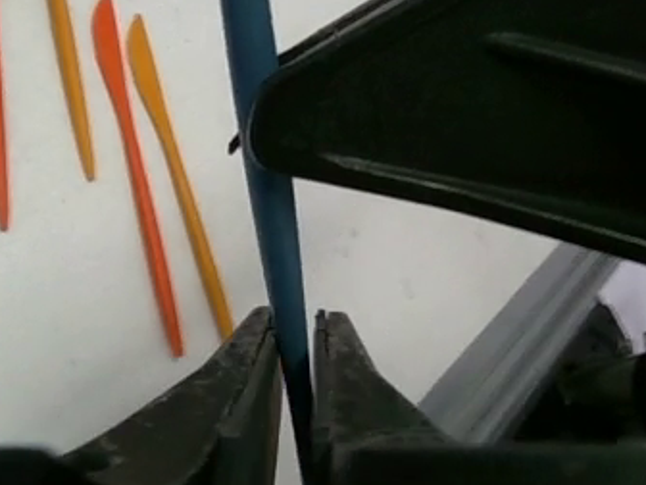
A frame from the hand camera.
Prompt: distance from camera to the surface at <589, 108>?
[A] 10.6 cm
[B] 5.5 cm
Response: A

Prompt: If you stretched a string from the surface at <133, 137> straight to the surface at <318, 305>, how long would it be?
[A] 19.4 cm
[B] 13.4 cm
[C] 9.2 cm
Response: B

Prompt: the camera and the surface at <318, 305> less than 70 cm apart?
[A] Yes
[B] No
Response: A

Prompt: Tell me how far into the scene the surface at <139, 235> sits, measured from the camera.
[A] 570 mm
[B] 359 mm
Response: B

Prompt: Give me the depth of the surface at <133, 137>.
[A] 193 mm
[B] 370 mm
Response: B

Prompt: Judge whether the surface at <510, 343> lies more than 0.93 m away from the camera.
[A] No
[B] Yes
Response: A

